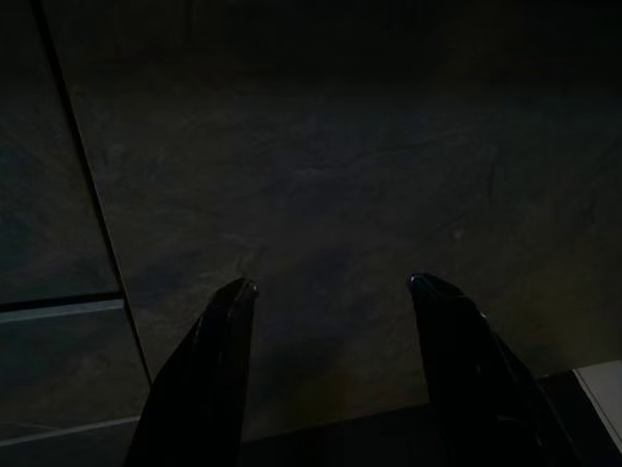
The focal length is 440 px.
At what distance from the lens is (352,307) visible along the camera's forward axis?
0.27m

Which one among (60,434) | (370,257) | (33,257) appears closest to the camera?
(33,257)

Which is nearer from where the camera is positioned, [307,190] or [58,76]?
[58,76]

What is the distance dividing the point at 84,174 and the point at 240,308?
10.2 centimetres

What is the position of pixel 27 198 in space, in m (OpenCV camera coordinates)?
(-0.106, -0.013, 0.161)

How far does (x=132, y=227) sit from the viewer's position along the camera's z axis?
0.18 m

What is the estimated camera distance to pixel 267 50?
143 mm

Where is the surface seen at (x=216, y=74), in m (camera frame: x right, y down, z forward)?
(-0.032, -0.053, 0.145)

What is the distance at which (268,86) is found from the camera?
0.15 metres

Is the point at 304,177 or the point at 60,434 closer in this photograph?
the point at 304,177

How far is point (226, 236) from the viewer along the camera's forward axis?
0.19m

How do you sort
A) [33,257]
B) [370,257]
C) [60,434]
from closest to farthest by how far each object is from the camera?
1. [33,257]
2. [370,257]
3. [60,434]

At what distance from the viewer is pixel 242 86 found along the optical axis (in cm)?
15.0

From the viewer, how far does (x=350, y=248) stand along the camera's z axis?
0.729 ft

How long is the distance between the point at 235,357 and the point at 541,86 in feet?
0.54

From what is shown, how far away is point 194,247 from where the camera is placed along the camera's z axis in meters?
0.20

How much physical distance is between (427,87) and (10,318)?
20.8 cm

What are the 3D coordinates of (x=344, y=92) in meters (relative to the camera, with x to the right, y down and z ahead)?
(0.012, -0.052, 0.159)

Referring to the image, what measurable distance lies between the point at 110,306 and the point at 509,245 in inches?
8.70

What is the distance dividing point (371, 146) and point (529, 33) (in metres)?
0.07

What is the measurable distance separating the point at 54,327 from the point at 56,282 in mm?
33

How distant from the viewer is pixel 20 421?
0.865 ft

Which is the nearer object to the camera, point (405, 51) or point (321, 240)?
point (405, 51)
